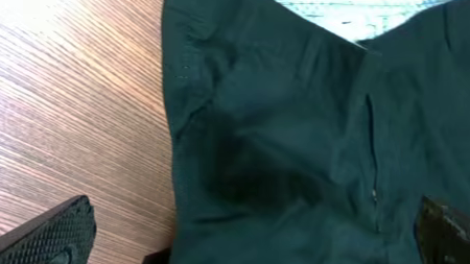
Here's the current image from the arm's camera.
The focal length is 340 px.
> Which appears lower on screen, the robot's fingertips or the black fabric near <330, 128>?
the robot's fingertips
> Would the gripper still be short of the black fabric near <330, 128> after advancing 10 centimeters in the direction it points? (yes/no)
yes
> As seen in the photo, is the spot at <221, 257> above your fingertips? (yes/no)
no
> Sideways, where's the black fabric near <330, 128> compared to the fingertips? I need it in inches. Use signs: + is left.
-2.6
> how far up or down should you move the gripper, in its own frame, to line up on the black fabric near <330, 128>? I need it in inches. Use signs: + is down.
3.8
